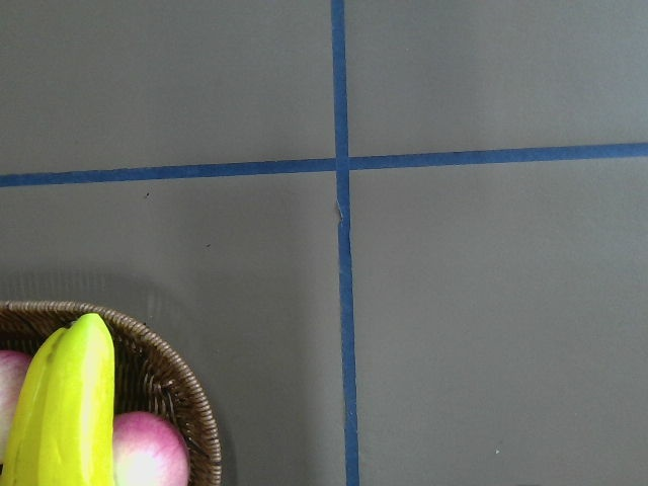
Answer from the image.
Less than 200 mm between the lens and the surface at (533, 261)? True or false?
False.
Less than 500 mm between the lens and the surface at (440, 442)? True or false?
True.
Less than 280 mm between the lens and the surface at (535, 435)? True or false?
False.
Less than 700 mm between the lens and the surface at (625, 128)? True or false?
True.
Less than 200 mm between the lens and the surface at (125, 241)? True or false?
False.
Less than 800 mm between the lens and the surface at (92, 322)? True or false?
True.
